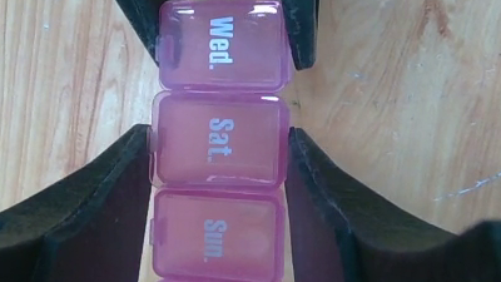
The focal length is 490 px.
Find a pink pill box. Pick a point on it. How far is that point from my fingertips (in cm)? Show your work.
Where the fingertips would meet: pixel (219, 140), depth ≈ 14.9 cm
Pink pill box: pixel (217, 44), depth ≈ 14.1 cm
Forward = object depth - fingertip depth = 14.1 - 14.9 = -0.8 cm
Right of the fingertips ≈ 0.0 cm
Down from the fingertips ≈ -2.9 cm
Distance = √(forward² + right² + down²) = √((-0.8)² + 0.0² + (-2.9)²) = 3.0 cm
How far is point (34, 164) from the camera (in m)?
0.22
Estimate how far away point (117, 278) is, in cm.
10.2
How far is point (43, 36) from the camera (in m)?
0.22
